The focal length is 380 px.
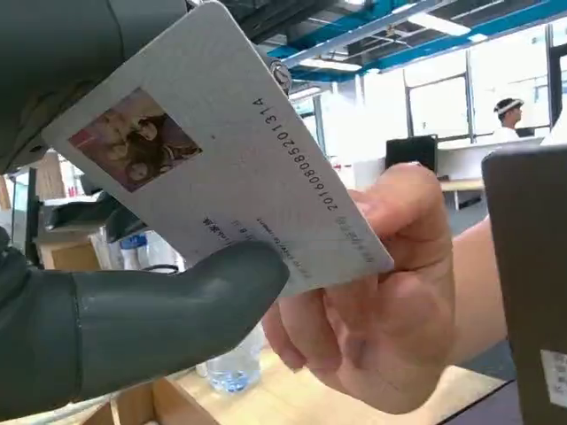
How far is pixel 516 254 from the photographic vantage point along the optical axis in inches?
6.62

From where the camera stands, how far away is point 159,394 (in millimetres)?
218

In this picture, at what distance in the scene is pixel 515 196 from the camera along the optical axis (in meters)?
0.161

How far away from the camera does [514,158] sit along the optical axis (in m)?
0.158

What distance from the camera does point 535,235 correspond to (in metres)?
0.161

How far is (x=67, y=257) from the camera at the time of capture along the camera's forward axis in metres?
0.970

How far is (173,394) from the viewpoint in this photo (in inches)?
8.25

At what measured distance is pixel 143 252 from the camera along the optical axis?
82.2cm

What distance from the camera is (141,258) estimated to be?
819 mm
